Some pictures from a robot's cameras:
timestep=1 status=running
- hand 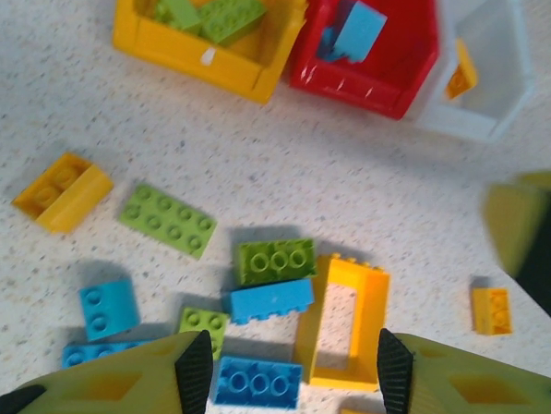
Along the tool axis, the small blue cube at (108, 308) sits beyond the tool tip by 0.100 meters.
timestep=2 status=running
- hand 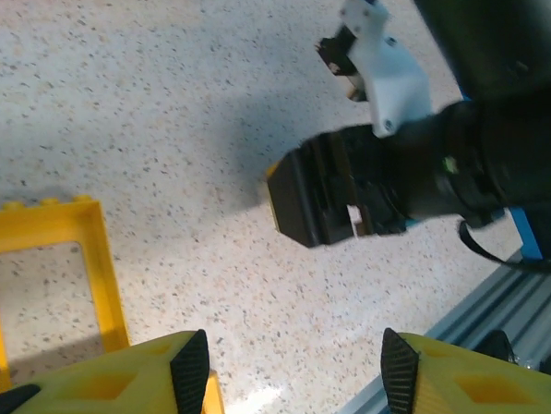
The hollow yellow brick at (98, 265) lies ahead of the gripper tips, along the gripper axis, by 0.112 meters.
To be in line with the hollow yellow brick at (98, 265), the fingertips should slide 0.121 meters to the left.
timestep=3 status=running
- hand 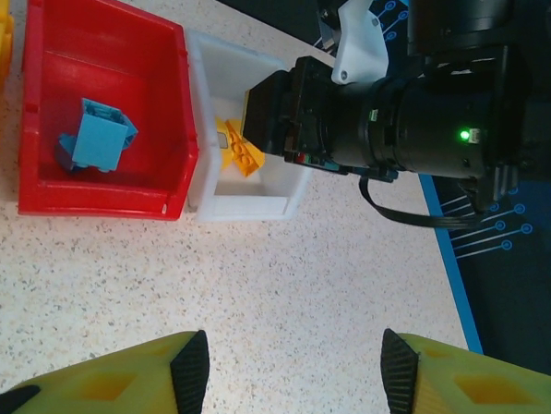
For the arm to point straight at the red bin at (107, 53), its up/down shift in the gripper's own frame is 0.059 meters up.
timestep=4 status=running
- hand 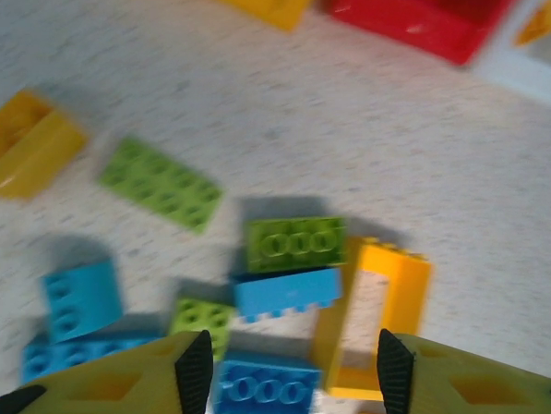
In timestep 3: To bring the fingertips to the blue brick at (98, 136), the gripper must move 0.151 meters to the left, 0.005 meters up and 0.199 meters forward.
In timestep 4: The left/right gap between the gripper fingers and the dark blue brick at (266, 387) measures 0.017 meters to the left.
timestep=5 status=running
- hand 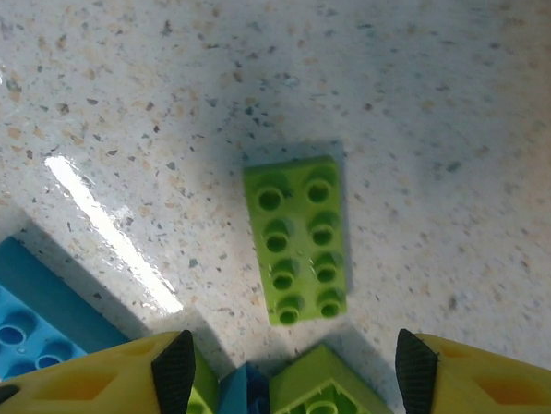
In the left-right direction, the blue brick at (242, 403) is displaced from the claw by 0.021 meters to the left.
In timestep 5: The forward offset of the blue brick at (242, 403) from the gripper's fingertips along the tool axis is 0.027 meters.
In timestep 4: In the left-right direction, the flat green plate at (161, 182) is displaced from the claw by 0.077 meters to the left.
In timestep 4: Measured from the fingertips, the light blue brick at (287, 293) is 0.116 meters away.
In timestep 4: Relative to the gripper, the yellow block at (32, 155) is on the left.
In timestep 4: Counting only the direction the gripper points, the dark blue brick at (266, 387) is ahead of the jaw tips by 0.077 meters.
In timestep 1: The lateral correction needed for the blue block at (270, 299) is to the left.
